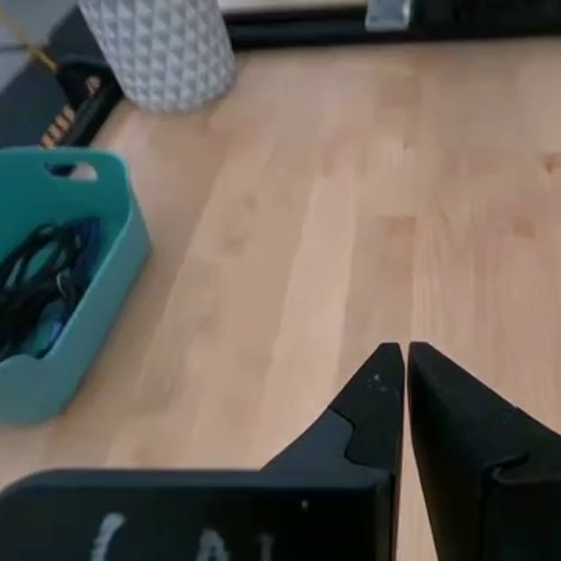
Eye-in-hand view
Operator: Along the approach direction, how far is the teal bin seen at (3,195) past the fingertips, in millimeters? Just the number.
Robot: 309
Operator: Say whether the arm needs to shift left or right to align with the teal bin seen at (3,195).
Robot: left
